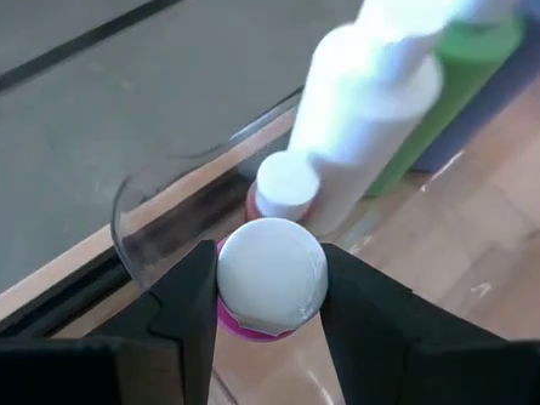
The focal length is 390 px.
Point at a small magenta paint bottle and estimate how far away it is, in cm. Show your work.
Pixel: (268, 284)
Edge pixels: (272, 218), (272, 335)
Span in the image = 335 - 218 = 117 px
Physical span: about 2.7 cm
Distance from the camera = focal length * physical span / span in the image = 390 * 2.7 / 117 = 9.0 cm
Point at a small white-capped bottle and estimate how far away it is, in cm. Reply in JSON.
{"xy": [284, 188], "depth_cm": 16.7}
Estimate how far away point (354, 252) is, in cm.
26.2
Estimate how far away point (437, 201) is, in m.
0.279
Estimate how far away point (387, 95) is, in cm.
13.8
